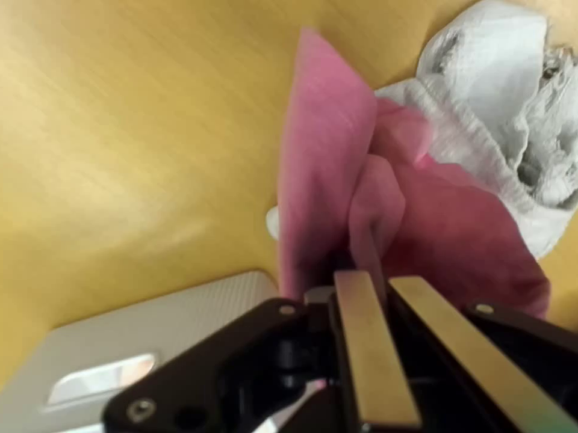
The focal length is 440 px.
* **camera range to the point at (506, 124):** 295 millimetres
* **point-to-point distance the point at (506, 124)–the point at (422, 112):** 55 millimetres
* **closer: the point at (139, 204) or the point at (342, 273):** the point at (342, 273)
